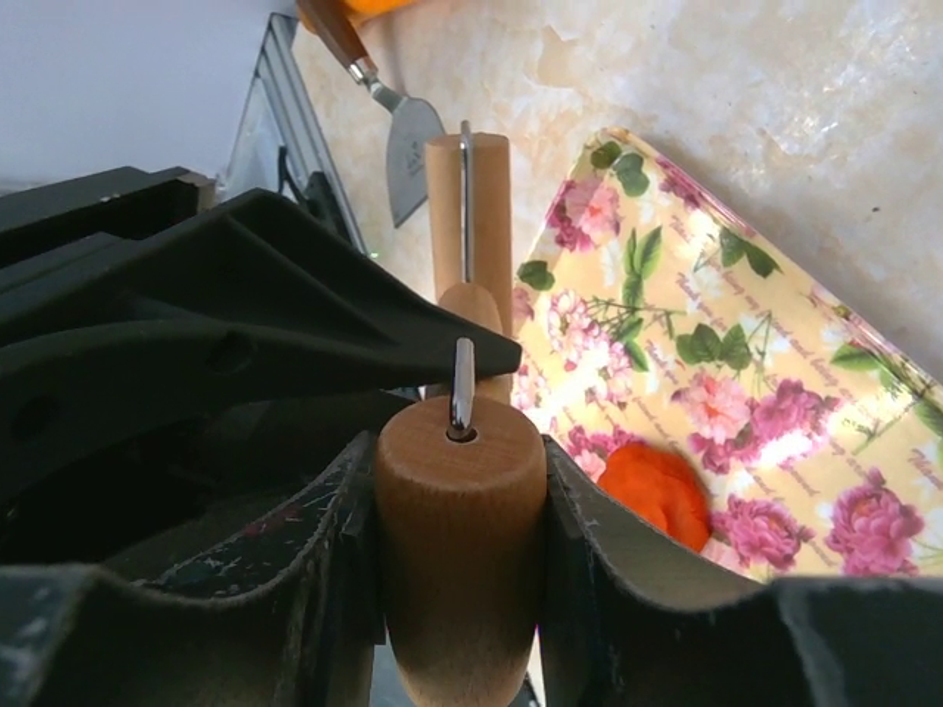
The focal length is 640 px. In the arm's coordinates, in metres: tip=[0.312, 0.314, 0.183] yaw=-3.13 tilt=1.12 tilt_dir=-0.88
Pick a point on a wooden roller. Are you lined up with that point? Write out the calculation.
Wooden roller: pixel (458, 449)
Spot straight below the gripper: (462, 445)
Gap right in the picture ≈ 0.032 m
Gap up in the picture ≈ 0.009 m
Picture right, in the arm's axes = (cos(yaw), sin(yaw)) = (cos(-3.13), sin(-3.13)) = (-1.000, -0.012)
Picture up, in the arm's axes = (-sin(yaw), cos(yaw)) = (0.012, -1.000)
Move = gap right × picture right + gap up × picture up = 0.032 × (-1.000, -0.012) + 0.009 × (0.012, -1.000) = (-0.032, -0.009) m
New position = tip + move = (0.312, 0.314) + (-0.032, -0.009) = (0.280, 0.305) m
Length of the move = √((-0.032)² + (-0.009)²) = 0.033 m
Lined up (within 0.02 m)? 0.033 ≥ 0.02, so no
